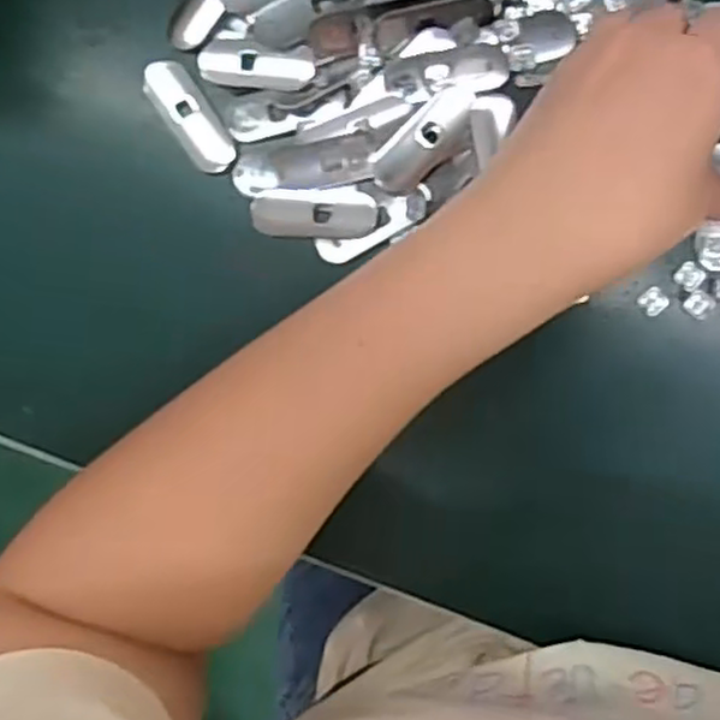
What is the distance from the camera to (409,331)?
0.900 feet

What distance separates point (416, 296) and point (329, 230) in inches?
3.40

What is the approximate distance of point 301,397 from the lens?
28.6 centimetres

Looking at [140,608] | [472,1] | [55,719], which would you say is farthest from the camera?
[472,1]

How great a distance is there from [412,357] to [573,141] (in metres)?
0.086

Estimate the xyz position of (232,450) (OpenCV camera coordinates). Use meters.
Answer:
(-0.042, 0.030, 0.292)

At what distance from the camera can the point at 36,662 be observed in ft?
0.865

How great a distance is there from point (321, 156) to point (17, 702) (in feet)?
0.698

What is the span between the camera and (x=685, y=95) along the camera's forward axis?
247 millimetres

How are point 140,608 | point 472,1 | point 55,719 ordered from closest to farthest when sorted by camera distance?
point 55,719, point 140,608, point 472,1

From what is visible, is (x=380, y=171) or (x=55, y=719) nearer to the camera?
(x=55, y=719)

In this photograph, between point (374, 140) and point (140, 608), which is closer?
point (140, 608)

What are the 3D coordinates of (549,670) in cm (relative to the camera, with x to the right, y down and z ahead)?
(7.2, 11.6, 31.9)

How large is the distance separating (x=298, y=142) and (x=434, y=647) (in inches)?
8.88

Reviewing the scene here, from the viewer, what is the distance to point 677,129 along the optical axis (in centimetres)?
24.8

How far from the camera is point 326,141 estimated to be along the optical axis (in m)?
0.338

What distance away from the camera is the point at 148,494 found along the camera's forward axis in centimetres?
29.6

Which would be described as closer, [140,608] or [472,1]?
[140,608]

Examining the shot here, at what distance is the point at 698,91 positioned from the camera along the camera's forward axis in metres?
0.248

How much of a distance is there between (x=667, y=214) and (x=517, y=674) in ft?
0.592

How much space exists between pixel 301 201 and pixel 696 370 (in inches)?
6.89

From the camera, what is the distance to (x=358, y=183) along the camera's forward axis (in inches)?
13.44

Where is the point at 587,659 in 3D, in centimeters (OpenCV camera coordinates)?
(8.8, 11.5, 32.6)
